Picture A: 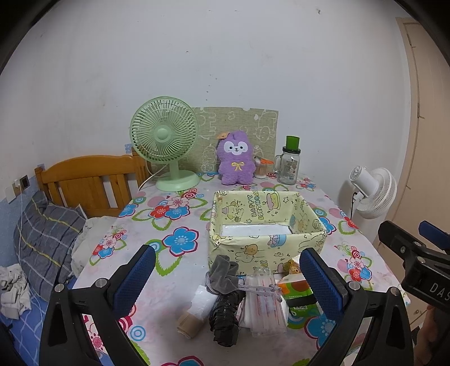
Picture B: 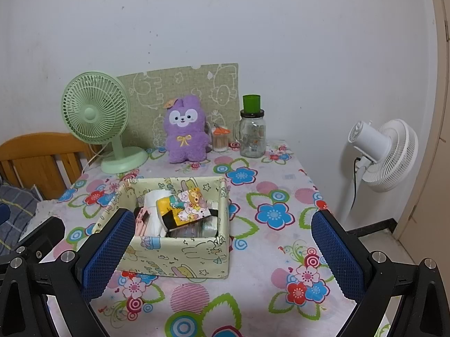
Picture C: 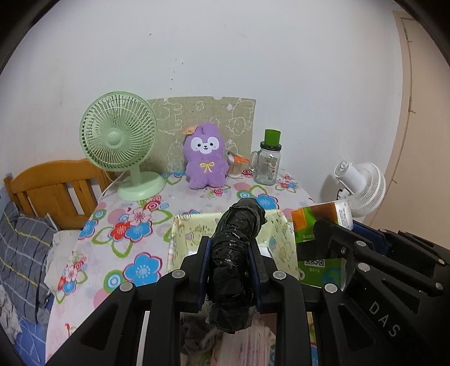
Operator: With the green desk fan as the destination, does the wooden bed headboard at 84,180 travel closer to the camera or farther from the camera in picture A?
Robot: closer
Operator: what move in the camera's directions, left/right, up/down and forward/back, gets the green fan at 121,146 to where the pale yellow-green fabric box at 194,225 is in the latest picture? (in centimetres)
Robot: right: 19.9, down: 17.1 and back: 5.5
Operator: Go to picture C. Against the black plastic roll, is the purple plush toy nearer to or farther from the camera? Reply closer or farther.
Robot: farther
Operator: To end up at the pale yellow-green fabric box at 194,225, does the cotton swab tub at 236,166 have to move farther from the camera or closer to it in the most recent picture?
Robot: closer
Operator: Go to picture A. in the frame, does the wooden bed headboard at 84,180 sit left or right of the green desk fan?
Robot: left
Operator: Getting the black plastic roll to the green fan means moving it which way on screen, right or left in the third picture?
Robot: left
